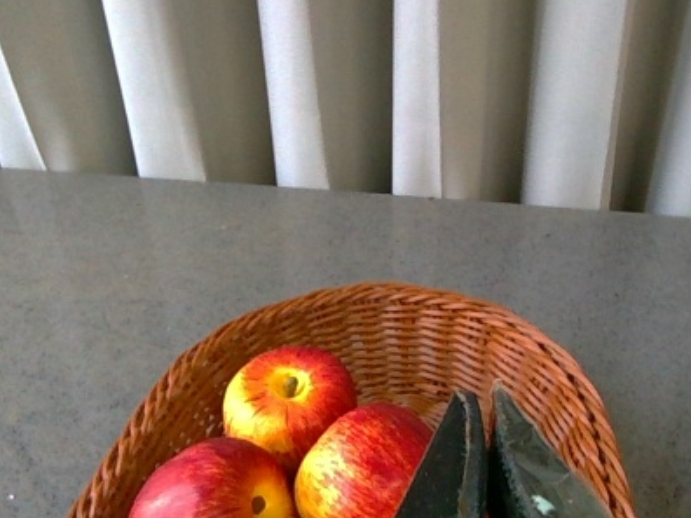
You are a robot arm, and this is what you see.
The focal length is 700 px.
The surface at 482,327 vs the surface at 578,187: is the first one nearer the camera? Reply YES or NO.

YES

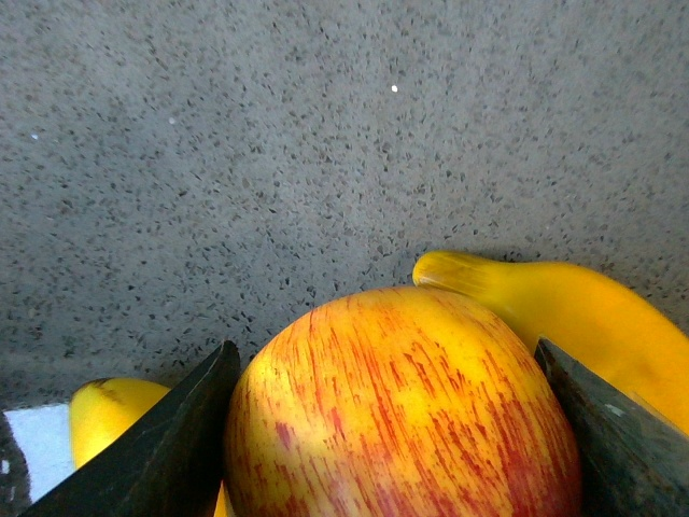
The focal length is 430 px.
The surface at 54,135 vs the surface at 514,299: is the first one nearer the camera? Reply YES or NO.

NO

